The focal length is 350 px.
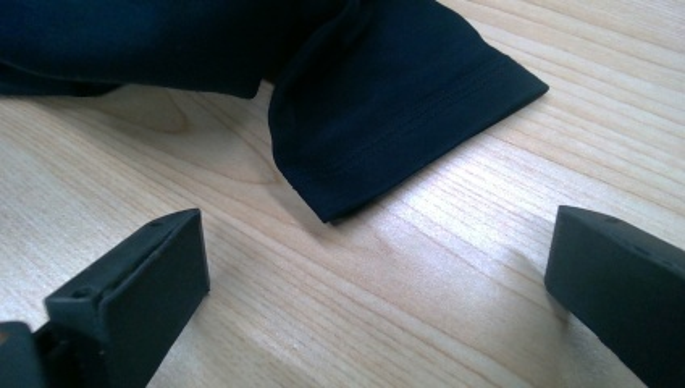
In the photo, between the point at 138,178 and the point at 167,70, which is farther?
the point at 138,178

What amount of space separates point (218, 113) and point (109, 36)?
56 millimetres

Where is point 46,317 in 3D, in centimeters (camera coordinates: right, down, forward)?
(-7.9, 3.3, 9.3)

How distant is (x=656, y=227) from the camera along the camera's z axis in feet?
0.35

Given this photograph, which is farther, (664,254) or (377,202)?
(377,202)

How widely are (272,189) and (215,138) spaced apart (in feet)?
0.10

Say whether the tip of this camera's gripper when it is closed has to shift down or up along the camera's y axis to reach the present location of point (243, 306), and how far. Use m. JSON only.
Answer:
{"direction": "down", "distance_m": 0.024}

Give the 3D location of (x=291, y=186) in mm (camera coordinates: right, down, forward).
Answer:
(-15, -2, 103)

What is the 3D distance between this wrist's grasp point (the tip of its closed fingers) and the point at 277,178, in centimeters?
3.2

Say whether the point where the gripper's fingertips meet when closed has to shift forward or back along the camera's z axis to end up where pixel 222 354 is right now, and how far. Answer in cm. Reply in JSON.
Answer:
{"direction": "back", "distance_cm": 2.2}

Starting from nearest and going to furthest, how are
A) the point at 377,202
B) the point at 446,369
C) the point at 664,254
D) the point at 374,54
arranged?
the point at 664,254 < the point at 446,369 < the point at 377,202 < the point at 374,54

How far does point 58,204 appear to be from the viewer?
0.11 metres

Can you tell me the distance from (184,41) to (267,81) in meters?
0.06

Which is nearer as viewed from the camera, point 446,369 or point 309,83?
point 446,369

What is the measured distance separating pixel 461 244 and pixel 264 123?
0.08 m

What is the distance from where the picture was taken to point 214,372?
3.48 inches

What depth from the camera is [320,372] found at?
0.290ft

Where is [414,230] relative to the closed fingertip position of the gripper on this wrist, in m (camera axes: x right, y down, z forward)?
(0.013, 0.004, -0.007)

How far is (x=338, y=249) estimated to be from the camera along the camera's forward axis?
0.337 ft

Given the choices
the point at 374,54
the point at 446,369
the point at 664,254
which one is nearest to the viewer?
the point at 664,254

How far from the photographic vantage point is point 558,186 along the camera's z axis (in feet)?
0.37

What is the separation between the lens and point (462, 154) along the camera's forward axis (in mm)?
117

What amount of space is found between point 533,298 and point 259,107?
106mm

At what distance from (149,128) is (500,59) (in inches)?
5.14

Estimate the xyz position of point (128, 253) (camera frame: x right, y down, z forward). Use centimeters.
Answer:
(-3.8, 1.0, 6.2)

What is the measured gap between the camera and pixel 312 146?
4.52 inches

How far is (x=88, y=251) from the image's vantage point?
0.337ft
